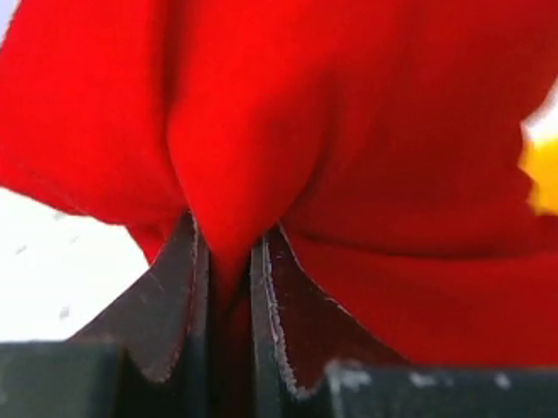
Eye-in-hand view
Is the surface at (132, 314) located more distant from the camera compared to the surface at (250, 199)?
A: No
B: Yes
Answer: A
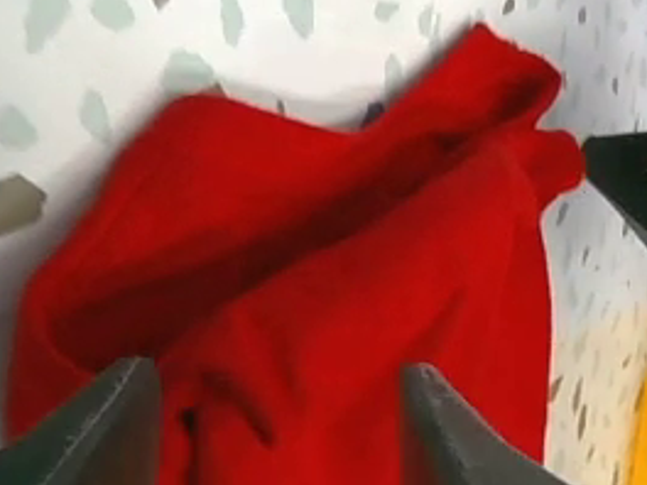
Is the surface at (569, 373) located more distant from the camera compared to the surface at (177, 361)?
A: No
B: Yes
Answer: B
